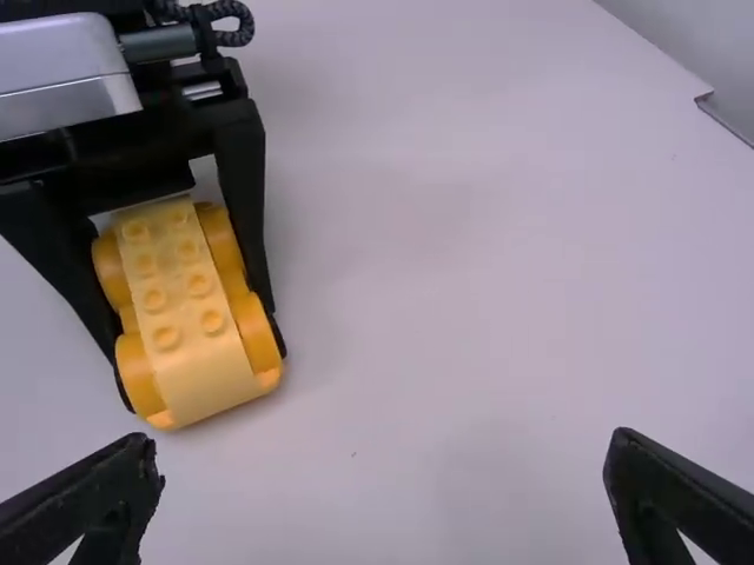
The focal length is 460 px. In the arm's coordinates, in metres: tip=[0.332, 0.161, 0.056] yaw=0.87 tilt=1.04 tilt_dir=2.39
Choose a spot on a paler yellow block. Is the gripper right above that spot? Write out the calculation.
Paler yellow block: at (197, 353)
Spot straight below the gripper: (360, 518)
Offset right in the picture ≈ -0.061 m
Offset up in the picture ≈ 0.047 m
Picture right, in the arm's axes = (cos(yaw), sin(yaw)) = (cos(0.87), sin(0.87)) = (0.645, 0.764)
Picture up, in the arm's axes = (-sin(yaw), cos(yaw)) = (-0.764, 0.645)
Move = offset right × picture right + offset up × picture up = -0.061 × (0.645, 0.764) + 0.047 × (-0.764, 0.645) = (-0.075, -0.016) m
Goal = tip + move = (0.332, 0.161) + (-0.075, -0.016) = (0.257, 0.145) m
Distance to move = √((-0.075)² + (-0.016)²) = 0.077 m
Lined up (within 0.02 m)? 0.077 ≥ 0.02, so no
